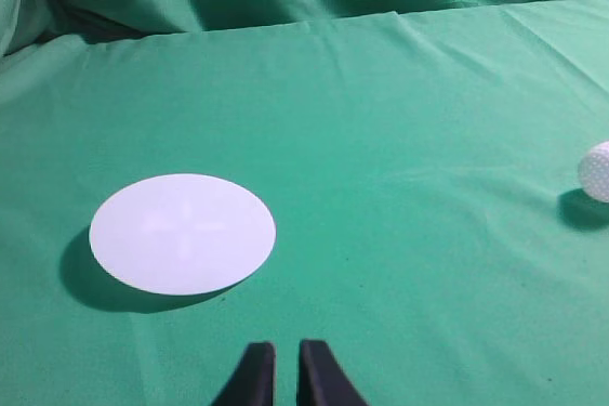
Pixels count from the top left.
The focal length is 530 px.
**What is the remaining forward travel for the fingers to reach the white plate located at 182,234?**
9 in

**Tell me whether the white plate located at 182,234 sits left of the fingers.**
yes

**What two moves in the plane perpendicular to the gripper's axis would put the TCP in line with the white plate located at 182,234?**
3 in to the left, 2 in down

